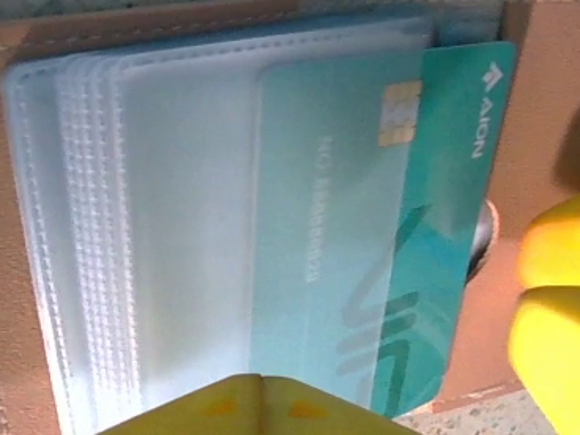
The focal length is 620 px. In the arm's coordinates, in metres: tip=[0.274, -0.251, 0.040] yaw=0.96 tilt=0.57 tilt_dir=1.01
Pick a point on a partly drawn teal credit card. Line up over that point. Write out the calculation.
Partly drawn teal credit card: pixel (375, 142)
Where the gripper would land: (215, 356)
Error right in the picture ≈ 0.030 m
Error up in the picture ≈ 0.033 m
Picture right, in the arm's axes = (cos(yaw), sin(yaw)) = (cos(0.96), sin(0.96)) = (0.574, 0.819)
Picture up, in the arm's axes = (-sin(yaw), cos(yaw)) = (-0.819, 0.574)
Move = error right × picture right + error up × picture up = 0.030 × (0.574, 0.819) + 0.033 × (-0.819, 0.574) = (-0.010, 0.044) m
New position = tip + move = (0.274, -0.251) + (-0.010, 0.044) = (0.264, -0.207) m
Length of the move = √((-0.010)² + 0.044²) = 0.045 m
Already lined up (within 0.02 m)? 0.045 ≥ 0.02, so no
